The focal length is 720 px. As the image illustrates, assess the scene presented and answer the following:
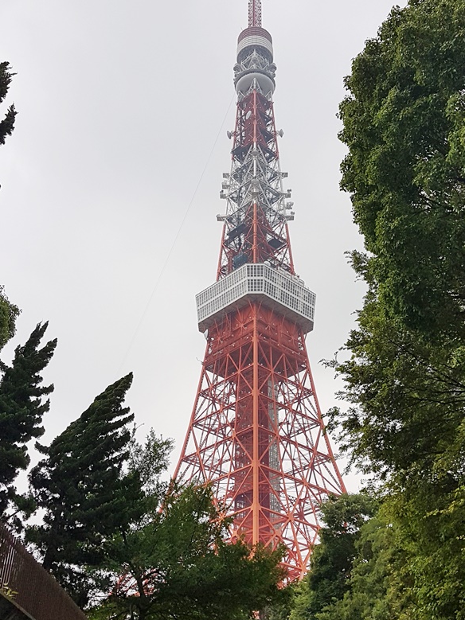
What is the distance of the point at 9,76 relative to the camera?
11.3 meters

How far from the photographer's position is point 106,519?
15359 millimetres

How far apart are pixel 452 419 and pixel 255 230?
186 ft

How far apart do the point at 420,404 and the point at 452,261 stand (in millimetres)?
2442

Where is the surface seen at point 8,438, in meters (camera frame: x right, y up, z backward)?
(-4.51, -2.61, -14.74)

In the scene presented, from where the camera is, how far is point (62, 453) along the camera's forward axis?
16.8m

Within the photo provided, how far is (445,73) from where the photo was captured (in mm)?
7671

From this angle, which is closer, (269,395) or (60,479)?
(60,479)

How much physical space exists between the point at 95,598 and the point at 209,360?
44665mm

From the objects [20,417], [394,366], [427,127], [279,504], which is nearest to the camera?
[427,127]

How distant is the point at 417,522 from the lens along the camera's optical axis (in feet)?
33.2

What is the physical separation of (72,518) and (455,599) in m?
8.10

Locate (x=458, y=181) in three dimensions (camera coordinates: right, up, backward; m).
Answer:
(2.40, 1.37, -7.57)

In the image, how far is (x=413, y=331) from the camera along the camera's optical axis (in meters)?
8.79

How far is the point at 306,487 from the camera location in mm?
52619

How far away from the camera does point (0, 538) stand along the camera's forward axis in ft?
26.0

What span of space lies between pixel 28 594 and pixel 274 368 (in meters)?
49.7

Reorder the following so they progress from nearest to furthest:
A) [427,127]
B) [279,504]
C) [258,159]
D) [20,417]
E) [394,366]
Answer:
[427,127] < [394,366] < [20,417] < [279,504] < [258,159]

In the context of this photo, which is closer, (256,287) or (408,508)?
(408,508)

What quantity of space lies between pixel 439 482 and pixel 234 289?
164ft

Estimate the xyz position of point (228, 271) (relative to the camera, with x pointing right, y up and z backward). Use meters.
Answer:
(-0.36, 3.52, -66.63)

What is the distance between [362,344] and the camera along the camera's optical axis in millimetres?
10511

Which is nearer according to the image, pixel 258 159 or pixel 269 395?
pixel 269 395
